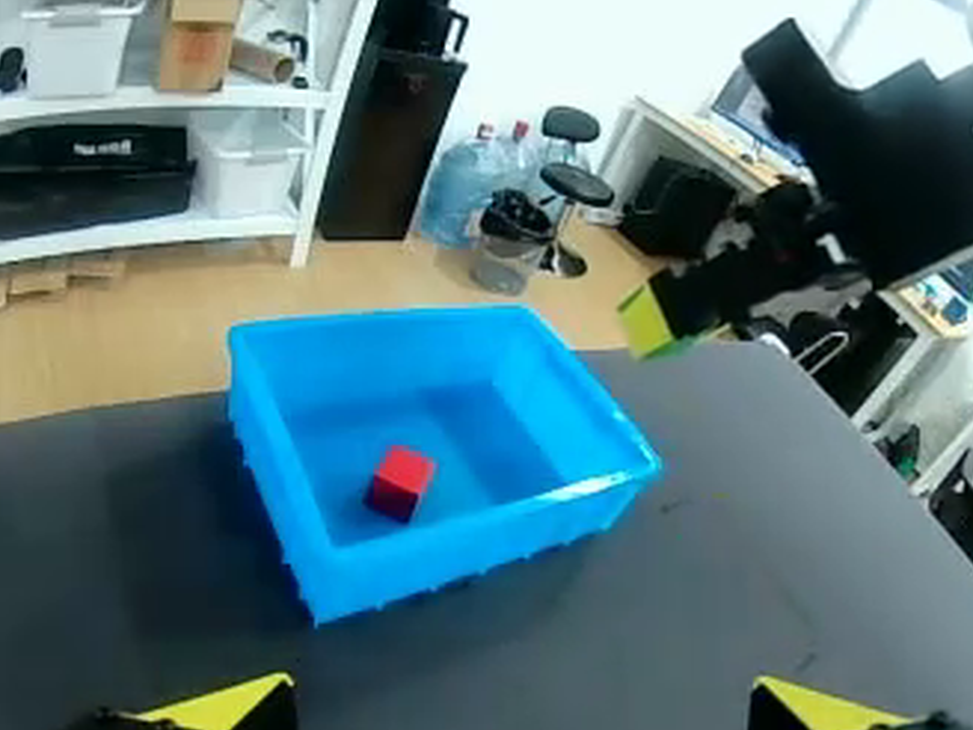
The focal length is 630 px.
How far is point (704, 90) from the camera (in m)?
2.575
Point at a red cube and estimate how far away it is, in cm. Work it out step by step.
Location: (398, 482)
Edge pixels: (382, 515), (414, 452)
Apparent size = √((414 − 382)² + (515 − 452)²) = 71 px
True size ≈ 4.2 cm
Distance from the camera = focal length × true size ÷ apparent size = 630 × 4.2 ÷ 71 = 37.3 cm
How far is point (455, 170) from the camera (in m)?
2.025
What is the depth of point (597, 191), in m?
2.205
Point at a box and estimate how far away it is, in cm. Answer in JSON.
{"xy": [318, 390], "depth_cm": 38.9}
